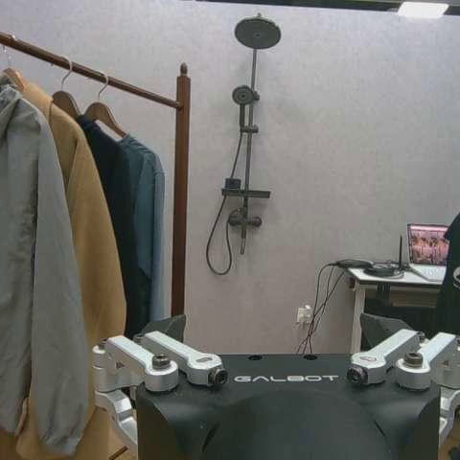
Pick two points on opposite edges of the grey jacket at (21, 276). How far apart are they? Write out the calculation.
Actual size ≈ 59.2 cm
Edge pixels: (13, 88), (27, 393)
Apparent size = √((27 - 13)² + (393 - 88)²) = 305 px
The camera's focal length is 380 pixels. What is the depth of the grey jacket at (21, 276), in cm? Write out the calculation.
Distance from the camera = focal length · actual size / apparent size = 380 · 59.2 / 305 = 73.8 cm
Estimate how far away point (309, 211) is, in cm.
227.3
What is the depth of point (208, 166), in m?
2.26
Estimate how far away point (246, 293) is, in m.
2.33
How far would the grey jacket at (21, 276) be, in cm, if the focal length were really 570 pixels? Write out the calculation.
Distance from the camera = focal length · actual size / apparent size = 570 · 59.2 / 305 = 110.6 cm
